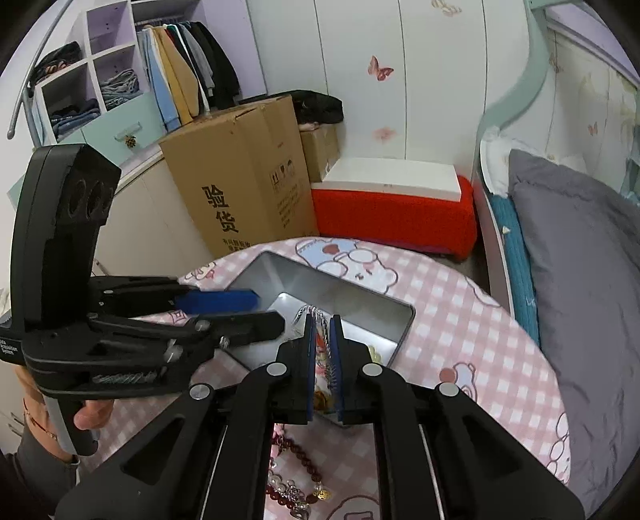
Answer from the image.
The camera sees the spot at (306, 404) at a depth of 6.7 cm.
From the spot at (270, 181) to the spot at (282, 384) it is 77.1 cm.
Of the spot at (270, 181) and the spot at (282, 384), the camera is closer to the spot at (282, 384).
Relative to the camera, the spot at (194, 98) sits at a depth of 82.0 cm.
